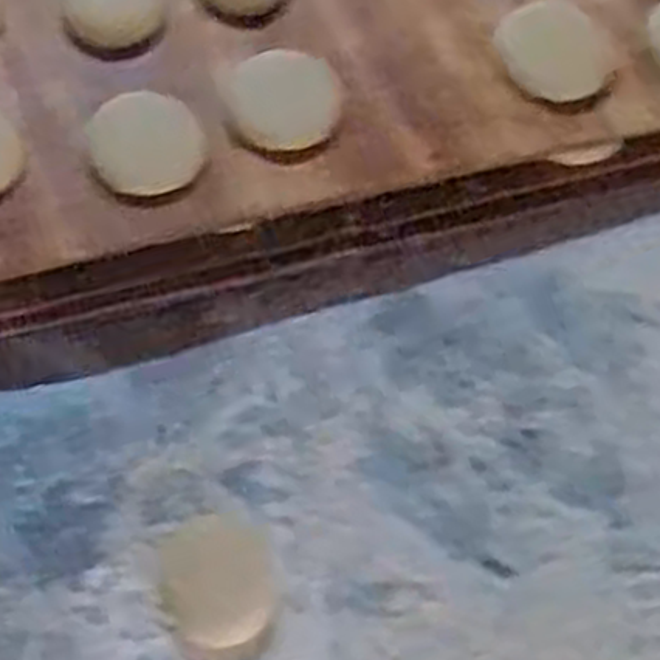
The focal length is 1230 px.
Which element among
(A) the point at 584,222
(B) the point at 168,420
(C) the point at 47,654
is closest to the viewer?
(C) the point at 47,654

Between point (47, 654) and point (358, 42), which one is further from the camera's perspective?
point (358, 42)

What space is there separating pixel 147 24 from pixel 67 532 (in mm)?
291

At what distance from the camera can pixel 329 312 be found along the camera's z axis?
2.195 feet

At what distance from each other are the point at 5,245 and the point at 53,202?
34 mm

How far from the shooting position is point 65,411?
0.635 meters

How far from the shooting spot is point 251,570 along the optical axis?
600 mm

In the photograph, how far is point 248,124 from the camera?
26.30 inches

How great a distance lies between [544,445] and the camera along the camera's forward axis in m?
0.649

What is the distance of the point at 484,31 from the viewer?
71.8 cm

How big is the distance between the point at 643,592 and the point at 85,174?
0.349 m

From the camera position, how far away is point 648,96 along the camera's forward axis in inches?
27.62

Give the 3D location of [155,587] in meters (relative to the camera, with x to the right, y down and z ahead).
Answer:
(-0.084, 0.122, 0.595)

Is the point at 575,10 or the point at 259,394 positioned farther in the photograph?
the point at 575,10

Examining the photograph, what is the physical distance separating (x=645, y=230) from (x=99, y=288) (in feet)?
1.014

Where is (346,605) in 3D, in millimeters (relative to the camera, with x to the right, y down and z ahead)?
(7, 130, 603)

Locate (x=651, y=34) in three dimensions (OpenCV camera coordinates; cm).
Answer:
(18.8, -17.3, 72.1)

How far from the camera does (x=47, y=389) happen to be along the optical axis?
0.637m

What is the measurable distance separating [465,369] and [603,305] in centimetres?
8.8

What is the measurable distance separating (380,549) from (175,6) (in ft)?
1.074

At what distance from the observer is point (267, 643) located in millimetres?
591

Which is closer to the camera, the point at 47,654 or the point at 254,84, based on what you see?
the point at 47,654

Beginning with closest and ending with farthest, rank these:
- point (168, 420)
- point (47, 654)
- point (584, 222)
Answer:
point (47, 654)
point (168, 420)
point (584, 222)
